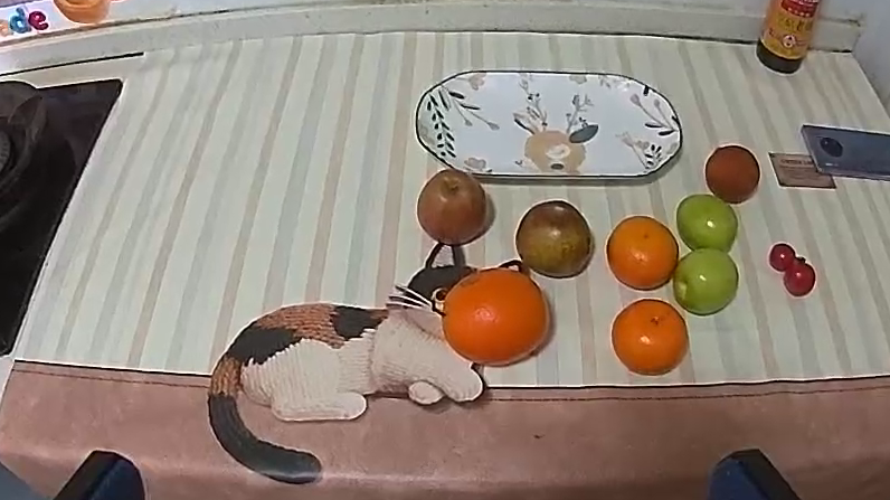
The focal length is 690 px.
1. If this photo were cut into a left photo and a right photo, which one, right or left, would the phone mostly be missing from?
left
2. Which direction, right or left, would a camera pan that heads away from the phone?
left
